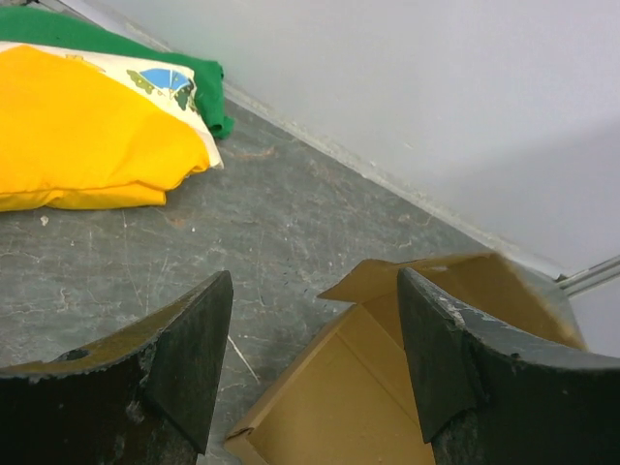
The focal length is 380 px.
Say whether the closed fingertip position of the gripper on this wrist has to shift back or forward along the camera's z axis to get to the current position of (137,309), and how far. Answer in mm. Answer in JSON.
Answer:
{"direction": "forward", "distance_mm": 212}

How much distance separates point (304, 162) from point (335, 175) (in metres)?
0.06

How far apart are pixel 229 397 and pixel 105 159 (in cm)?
26.3

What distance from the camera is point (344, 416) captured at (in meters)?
0.41

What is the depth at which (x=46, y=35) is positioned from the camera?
45.2 centimetres

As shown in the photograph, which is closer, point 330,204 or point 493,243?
point 330,204

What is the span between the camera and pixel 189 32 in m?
0.55

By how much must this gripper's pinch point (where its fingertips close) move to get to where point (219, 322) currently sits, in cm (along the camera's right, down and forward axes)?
(-3.1, 1.2, -2.0)

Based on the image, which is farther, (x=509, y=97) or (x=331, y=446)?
(x=509, y=97)

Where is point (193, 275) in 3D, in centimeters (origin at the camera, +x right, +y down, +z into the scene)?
(-13.3, 4.7, 41.0)

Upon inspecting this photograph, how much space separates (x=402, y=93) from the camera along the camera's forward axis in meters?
0.58

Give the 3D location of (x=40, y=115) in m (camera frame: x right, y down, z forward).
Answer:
(-0.263, -0.111, 0.356)

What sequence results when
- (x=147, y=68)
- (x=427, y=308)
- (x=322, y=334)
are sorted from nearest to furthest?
1. (x=427, y=308)
2. (x=322, y=334)
3. (x=147, y=68)

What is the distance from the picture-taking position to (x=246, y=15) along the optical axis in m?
0.53

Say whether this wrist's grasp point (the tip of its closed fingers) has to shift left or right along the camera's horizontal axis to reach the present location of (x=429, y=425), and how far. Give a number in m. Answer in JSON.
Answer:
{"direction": "right", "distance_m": 0.035}

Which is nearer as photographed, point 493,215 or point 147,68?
point 147,68

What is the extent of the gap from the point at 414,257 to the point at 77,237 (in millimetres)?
481

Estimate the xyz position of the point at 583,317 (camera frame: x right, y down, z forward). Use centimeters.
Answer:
(61.2, 19.5, 85.5)

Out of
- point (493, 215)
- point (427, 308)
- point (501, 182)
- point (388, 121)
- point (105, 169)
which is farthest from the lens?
point (493, 215)

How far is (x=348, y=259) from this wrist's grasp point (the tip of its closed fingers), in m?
0.41

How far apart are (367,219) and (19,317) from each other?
18.34 inches

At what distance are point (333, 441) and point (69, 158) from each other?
380 millimetres

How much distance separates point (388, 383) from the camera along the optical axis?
453mm

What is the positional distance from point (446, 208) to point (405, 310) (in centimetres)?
65.9

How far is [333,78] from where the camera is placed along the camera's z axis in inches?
22.63

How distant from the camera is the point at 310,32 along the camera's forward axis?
529mm

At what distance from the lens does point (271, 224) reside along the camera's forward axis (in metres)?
0.51
